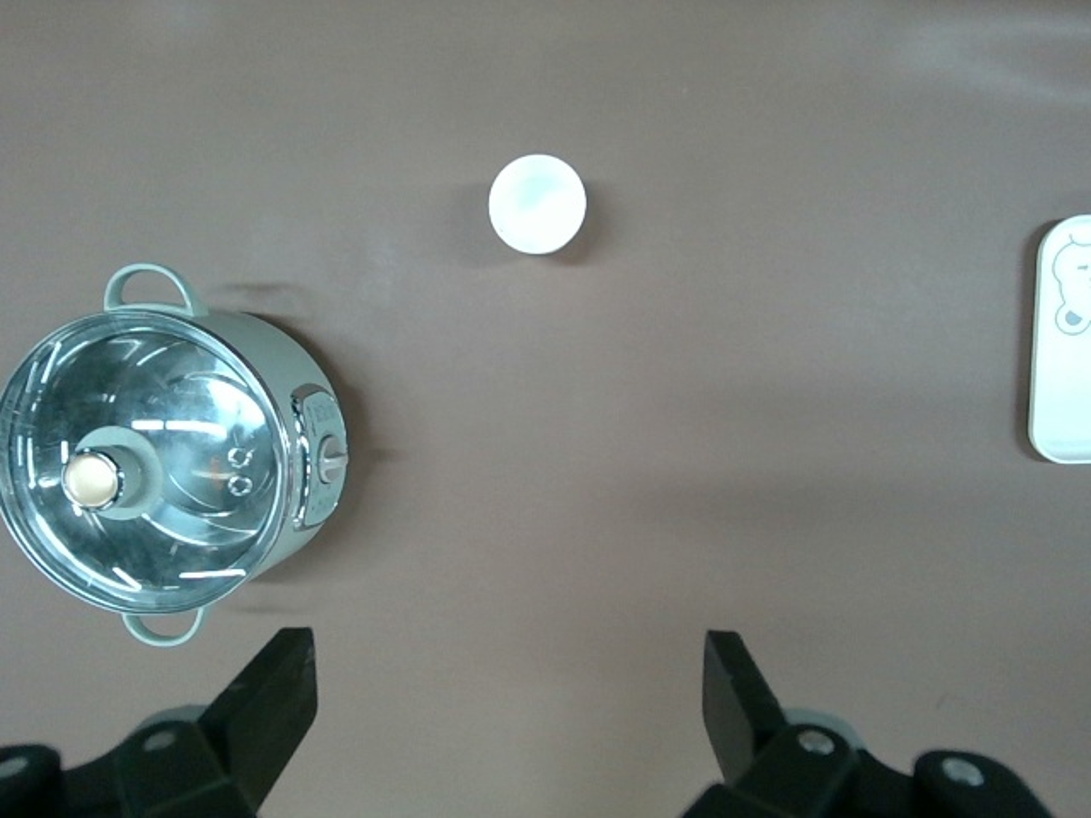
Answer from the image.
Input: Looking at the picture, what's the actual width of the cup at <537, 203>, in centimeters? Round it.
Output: about 8 cm
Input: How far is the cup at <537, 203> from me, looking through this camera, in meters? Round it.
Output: about 0.54 m
